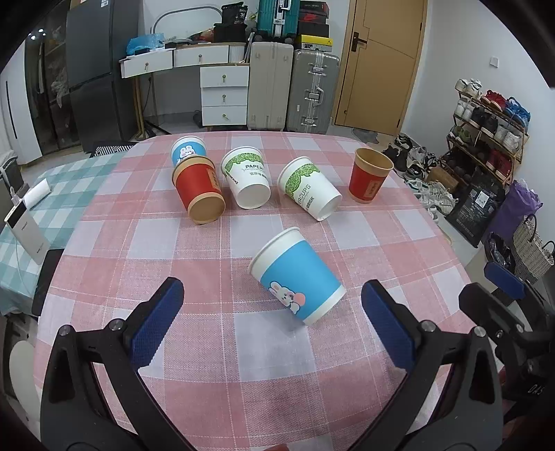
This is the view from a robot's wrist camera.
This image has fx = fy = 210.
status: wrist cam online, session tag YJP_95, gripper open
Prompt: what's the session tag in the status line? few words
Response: YJP_95

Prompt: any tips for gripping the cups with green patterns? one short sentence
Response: Grip them gently around the sides, since they look light and could crush easily.

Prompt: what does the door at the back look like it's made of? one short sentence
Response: The door looks like it's made of wood.

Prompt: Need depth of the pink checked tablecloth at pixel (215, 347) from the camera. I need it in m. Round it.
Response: 0.18 m

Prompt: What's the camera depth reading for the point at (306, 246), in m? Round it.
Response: 0.21 m

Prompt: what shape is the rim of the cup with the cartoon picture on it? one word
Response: Round

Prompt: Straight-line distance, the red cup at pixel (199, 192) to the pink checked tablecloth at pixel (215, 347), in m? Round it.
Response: 0.19 m

